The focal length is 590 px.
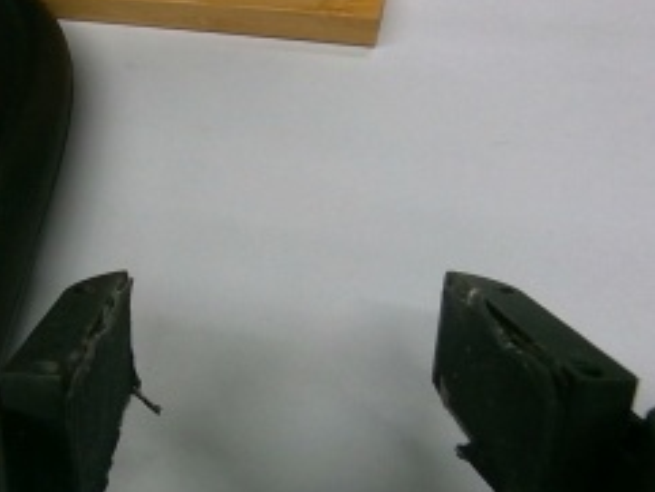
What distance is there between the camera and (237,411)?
0.119 m

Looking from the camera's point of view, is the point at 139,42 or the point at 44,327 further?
the point at 139,42

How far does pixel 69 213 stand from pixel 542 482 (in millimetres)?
123

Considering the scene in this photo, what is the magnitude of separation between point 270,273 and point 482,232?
52 millimetres

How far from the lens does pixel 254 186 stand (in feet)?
0.504

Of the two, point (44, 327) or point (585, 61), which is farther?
point (585, 61)

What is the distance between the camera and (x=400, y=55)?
185 millimetres

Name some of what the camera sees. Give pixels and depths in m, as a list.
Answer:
- bare white table mat [474,129]: 0.168 m

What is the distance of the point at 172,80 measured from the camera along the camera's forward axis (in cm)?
17.5

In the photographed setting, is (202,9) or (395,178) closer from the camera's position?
(395,178)

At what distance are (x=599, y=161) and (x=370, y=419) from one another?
0.092 m

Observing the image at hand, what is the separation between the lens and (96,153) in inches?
6.20

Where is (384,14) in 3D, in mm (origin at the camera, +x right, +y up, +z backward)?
(17, 73, -195)

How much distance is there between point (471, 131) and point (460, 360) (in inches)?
3.52

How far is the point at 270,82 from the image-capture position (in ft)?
0.577

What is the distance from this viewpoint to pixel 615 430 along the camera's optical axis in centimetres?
7.2

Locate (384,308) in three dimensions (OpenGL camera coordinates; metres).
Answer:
(0.012, -0.014, -0.135)

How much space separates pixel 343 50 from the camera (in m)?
0.185
